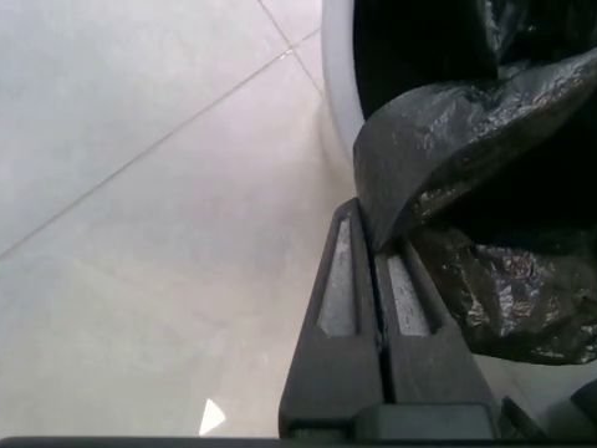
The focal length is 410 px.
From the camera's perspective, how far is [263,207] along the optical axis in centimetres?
40.5

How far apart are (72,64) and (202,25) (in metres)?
0.123

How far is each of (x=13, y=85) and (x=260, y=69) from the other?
22.3cm

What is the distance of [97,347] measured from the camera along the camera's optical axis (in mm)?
411

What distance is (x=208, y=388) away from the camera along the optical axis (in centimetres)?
41.9

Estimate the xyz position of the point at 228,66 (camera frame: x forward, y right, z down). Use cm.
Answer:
(39.1, -6.6, -14.9)

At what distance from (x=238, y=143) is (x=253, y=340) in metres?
0.197

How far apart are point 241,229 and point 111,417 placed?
230mm

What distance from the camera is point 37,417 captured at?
41.7 cm

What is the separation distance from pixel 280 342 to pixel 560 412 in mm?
306

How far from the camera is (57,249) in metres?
0.401

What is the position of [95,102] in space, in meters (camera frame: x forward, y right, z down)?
(0.390, -0.188, -0.113)

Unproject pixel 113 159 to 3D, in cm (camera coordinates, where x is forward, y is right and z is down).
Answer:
(39.5, -17.3, -6.0)

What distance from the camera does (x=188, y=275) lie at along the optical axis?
0.408 meters

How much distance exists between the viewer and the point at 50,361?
411 millimetres

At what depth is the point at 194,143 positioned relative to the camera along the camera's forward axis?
39.7cm

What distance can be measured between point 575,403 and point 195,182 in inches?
17.78

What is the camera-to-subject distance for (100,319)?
408mm
